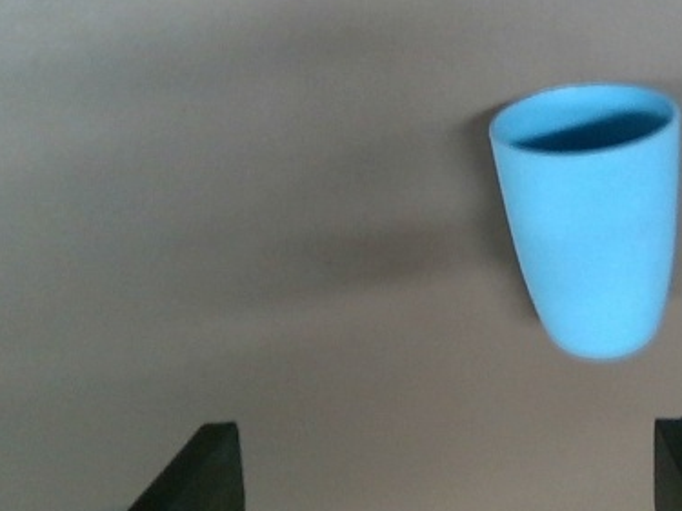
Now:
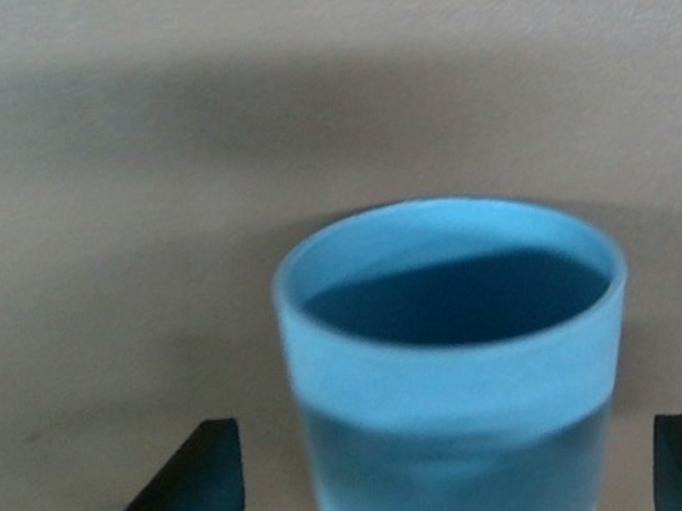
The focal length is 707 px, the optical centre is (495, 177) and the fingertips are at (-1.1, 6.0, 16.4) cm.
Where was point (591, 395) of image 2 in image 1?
[660, 202]
